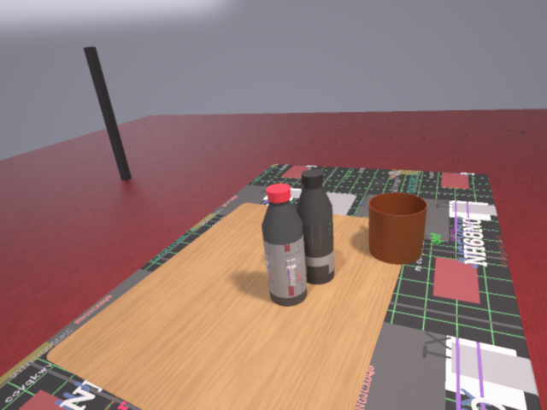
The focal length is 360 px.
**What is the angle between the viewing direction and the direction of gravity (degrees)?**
66°

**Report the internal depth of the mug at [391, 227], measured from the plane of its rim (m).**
0.083 metres

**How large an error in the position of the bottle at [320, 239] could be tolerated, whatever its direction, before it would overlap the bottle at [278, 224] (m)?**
0.010 metres

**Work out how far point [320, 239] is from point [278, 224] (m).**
0.082 metres

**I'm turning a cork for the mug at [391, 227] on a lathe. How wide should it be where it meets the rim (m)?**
0.084 metres

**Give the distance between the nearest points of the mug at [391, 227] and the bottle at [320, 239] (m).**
0.073 metres

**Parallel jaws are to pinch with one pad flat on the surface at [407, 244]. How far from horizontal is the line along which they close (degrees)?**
1°

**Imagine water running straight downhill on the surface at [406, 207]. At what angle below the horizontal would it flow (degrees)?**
90°

